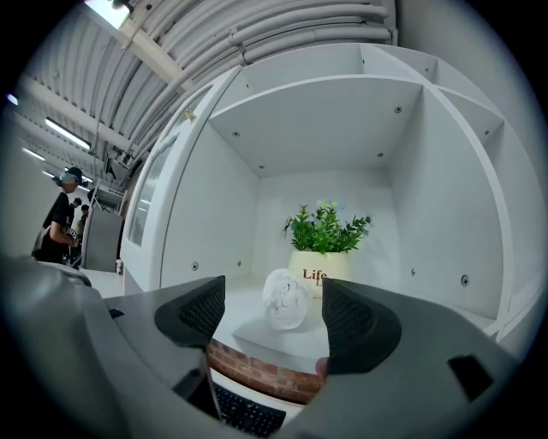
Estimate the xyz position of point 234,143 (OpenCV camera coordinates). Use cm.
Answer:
(-9.1, -16.9, 26.9)

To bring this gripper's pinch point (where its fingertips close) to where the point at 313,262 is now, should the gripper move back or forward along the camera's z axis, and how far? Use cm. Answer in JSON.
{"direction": "forward", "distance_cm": 9.8}

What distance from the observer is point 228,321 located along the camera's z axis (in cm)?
10.5

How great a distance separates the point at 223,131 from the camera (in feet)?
0.767

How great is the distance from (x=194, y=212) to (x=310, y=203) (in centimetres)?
26.8

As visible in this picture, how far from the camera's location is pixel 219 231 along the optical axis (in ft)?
0.810

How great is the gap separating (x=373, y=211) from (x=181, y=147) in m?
0.418

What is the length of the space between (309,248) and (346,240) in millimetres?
68

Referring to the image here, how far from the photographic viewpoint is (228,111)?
18.9 centimetres

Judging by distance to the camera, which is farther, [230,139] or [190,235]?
[230,139]

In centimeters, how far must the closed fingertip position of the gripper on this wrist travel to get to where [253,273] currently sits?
25.7

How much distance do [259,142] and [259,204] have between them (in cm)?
17.6

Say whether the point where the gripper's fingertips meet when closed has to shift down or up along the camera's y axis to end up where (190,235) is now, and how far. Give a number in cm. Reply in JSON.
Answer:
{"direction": "up", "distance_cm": 2.3}

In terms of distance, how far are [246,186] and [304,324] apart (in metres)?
0.316

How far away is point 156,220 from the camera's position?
0.464 feet

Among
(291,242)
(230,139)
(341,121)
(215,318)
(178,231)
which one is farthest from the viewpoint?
(291,242)

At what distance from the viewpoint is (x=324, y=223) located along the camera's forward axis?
213mm

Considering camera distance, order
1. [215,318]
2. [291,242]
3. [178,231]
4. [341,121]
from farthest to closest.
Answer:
[291,242] → [341,121] → [178,231] → [215,318]

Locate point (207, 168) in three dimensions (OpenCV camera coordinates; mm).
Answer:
(-123, -90, 217)

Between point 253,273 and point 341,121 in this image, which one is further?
point 253,273

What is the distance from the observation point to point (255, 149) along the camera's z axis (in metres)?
0.289

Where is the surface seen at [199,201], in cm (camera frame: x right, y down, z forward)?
(-12.7, -2.5, 20.2)

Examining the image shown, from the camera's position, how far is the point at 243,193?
1.073ft

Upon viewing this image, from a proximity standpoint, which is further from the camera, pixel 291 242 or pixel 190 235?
pixel 291 242

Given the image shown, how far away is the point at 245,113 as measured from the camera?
19.5cm

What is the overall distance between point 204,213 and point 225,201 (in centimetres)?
6.3

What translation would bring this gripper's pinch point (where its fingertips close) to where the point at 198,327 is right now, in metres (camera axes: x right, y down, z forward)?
(-0.033, 0.006, -0.056)
